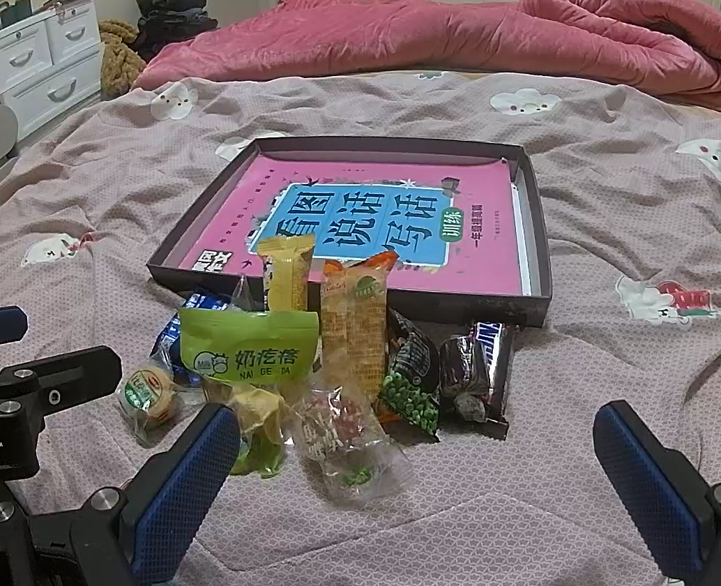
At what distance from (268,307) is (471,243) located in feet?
0.57

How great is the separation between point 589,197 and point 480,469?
0.27 m

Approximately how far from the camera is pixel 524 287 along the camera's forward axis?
0.29 metres

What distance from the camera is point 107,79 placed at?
4.382 feet

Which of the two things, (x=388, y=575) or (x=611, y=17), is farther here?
(x=611, y=17)

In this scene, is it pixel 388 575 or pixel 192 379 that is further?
pixel 192 379

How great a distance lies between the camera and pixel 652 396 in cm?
21.1

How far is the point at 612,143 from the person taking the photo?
0.41 meters

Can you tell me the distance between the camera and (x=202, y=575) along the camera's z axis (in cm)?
18.1

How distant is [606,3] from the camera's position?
715 mm

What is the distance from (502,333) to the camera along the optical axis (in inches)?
9.91

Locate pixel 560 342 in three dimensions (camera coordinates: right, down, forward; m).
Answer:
(0.128, 0.033, 0.252)

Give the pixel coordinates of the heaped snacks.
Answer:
(312, 372)

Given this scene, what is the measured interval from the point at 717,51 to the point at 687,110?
0.23 m

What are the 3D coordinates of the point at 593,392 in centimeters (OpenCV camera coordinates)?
(13.4, 6.0, 21.9)

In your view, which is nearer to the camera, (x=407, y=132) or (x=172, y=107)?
(x=407, y=132)

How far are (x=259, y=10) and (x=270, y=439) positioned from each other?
143.86 inches

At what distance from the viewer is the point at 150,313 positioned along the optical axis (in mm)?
305
